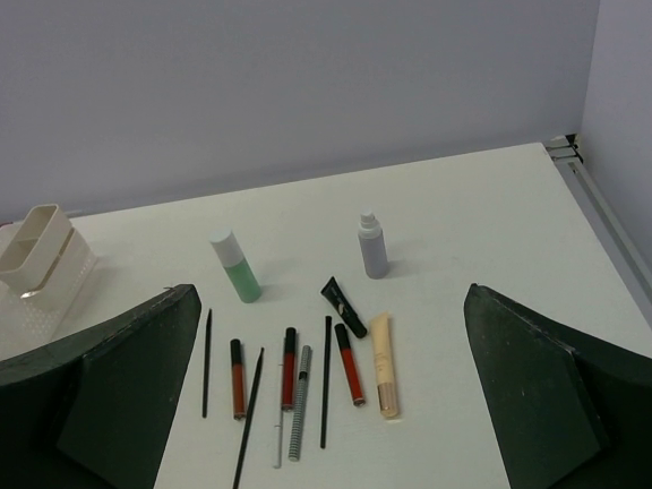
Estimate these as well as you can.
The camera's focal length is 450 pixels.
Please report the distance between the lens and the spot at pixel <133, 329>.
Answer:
10.4 centimeters.
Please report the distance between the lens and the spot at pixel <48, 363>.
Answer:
8.1 centimeters.
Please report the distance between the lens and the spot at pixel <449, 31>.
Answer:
63.6 centimeters.
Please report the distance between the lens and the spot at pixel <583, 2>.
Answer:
59.7 centimeters.
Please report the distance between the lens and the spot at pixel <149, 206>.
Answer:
86.2 centimeters.
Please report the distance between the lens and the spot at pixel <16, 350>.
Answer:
63.4 centimeters.
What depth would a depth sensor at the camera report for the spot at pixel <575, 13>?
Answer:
60.7 centimeters.
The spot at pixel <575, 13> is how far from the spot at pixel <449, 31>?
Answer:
17.3 centimeters.
